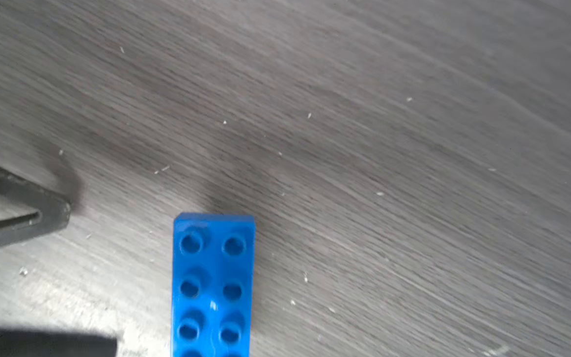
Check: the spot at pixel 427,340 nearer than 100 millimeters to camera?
No

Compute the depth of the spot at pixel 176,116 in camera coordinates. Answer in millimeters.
Around 172 millimeters

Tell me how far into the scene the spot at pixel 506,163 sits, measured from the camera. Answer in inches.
Around 8 inches

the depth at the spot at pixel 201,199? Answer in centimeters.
Around 18 centimeters

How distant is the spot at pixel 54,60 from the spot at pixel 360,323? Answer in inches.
Around 8 inches

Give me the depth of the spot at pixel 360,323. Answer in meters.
Around 0.19 meters

